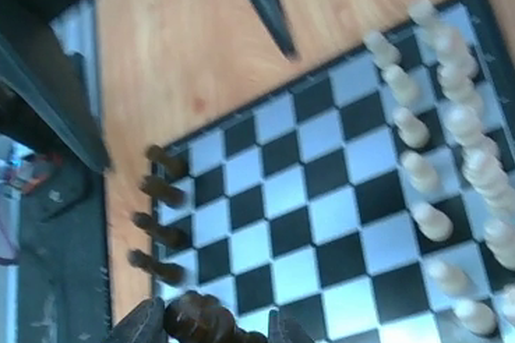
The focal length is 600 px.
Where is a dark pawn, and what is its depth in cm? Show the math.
Pixel: (170, 273)
Endpoints: (128, 257), (183, 278)
Size in pixels = √((183 - 128)² + (278 - 257)²) = 59 px
Actual size ≈ 4.3 cm
Depth = focal length · actual size / size in pixels = 600 · 4.3 / 59 = 43.7 cm
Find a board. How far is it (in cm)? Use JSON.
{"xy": [306, 248], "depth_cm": 38.6}
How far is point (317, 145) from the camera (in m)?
0.409
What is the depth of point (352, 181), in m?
0.383
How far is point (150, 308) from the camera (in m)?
0.142
